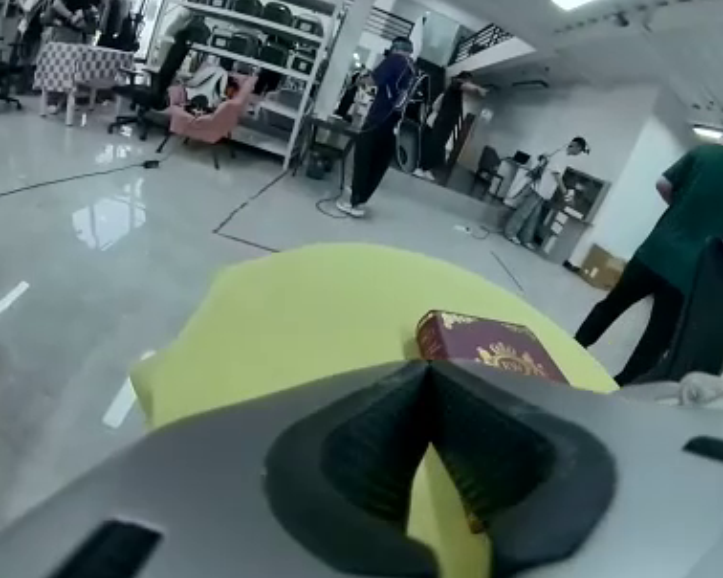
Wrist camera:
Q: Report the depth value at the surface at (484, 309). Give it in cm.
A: 45.5 cm.
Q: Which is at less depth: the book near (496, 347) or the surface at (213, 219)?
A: The book near (496, 347).
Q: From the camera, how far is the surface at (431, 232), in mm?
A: 2836 mm.
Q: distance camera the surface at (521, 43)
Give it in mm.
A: 2862 mm.
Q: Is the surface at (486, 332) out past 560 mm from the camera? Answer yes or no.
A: No.
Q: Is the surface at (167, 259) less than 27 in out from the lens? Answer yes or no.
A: No.
